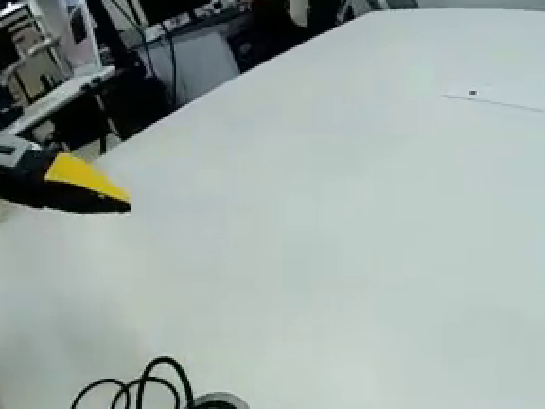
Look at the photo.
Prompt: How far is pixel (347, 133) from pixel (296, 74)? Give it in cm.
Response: 29.4 cm.

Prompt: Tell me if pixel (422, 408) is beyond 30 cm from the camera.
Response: No.

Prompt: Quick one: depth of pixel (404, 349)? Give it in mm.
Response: 197 mm.

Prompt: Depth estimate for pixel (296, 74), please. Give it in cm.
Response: 67.7 cm.

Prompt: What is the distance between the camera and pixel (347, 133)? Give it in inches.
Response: 16.7 in.

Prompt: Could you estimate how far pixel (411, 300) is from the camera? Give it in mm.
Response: 224 mm.

